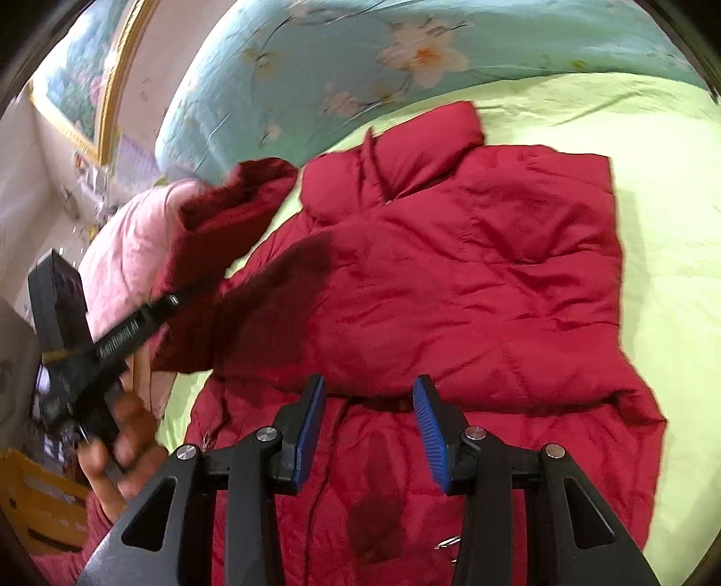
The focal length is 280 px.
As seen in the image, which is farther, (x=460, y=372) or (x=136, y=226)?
(x=136, y=226)

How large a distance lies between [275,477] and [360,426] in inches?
5.01

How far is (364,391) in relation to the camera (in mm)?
178

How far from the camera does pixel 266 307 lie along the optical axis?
0.782ft

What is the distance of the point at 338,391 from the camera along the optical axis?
0.623 ft

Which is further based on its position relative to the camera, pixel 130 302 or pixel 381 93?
pixel 130 302

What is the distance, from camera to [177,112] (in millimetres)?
357

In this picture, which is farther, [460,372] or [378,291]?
[378,291]

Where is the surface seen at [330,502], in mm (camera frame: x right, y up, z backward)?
(-22, -136, -156)

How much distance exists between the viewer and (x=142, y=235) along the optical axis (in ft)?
1.370

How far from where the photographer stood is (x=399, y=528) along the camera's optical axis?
5.17 inches

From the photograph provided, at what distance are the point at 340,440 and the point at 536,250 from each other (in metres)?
0.183

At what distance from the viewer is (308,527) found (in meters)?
0.153

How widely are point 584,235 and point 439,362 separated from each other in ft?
0.399

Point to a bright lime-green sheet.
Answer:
[667, 189]

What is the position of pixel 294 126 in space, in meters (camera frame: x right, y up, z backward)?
(-0.109, 0.291, -0.367)

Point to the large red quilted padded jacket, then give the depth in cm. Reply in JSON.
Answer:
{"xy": [450, 279], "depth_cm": 17.7}

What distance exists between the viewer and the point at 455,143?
0.228 m

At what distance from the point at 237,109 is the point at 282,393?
441 mm
